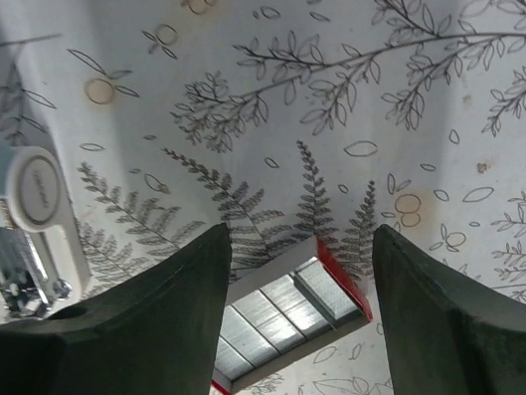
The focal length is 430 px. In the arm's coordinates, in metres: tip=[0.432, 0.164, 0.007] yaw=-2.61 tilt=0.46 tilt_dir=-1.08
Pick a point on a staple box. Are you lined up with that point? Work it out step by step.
Staple box: pixel (289, 309)
Going straight down, the gripper lands at: (300, 227)
Offset right in the image ≈ -0.003 m
Offset up in the image ≈ -0.032 m
Image right, in the arm's axes = (cos(yaw), sin(yaw)) = (cos(-2.61), sin(-2.61)) = (-0.862, -0.507)
Image up, in the arm's axes = (-sin(yaw), cos(yaw)) = (0.507, -0.862)
Move = offset right × image right + offset up × image up = -0.003 × (-0.862, -0.507) + (-0.032) × (0.507, -0.862) = (-0.014, 0.029) m
New position = tip + move = (0.432, 0.164) + (-0.014, 0.029) = (0.418, 0.193) m
Distance to move = √((-0.014)² + 0.029²) = 0.032 m
Lined up (within 0.02 m)? 0.032 ≥ 0.02, so no
